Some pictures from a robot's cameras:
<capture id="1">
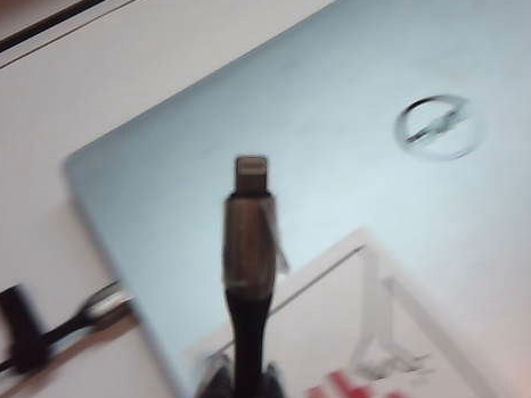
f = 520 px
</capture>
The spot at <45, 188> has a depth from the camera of 297 millimeters.
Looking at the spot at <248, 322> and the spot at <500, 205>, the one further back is the spot at <500, 205>.
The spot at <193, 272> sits 230 millimeters from the camera.
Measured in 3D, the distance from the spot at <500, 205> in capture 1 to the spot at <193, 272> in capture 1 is 138 millimeters.
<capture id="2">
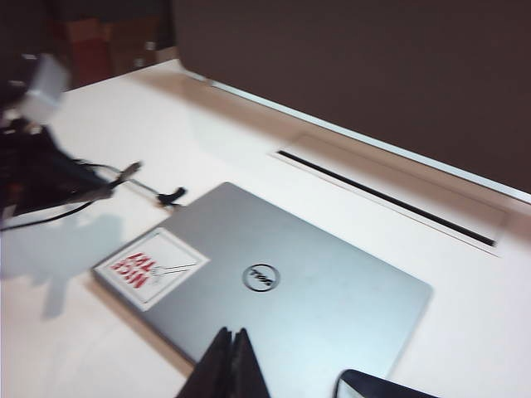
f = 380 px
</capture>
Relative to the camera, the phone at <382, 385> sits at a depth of 329 millimeters.
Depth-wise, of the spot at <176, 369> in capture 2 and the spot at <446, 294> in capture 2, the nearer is the spot at <176, 369> in capture 2.
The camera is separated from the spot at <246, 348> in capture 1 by 96 millimeters.
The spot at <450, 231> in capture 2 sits 533 millimeters from the camera.
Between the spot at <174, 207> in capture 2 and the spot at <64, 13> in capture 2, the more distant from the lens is the spot at <64, 13> in capture 2.
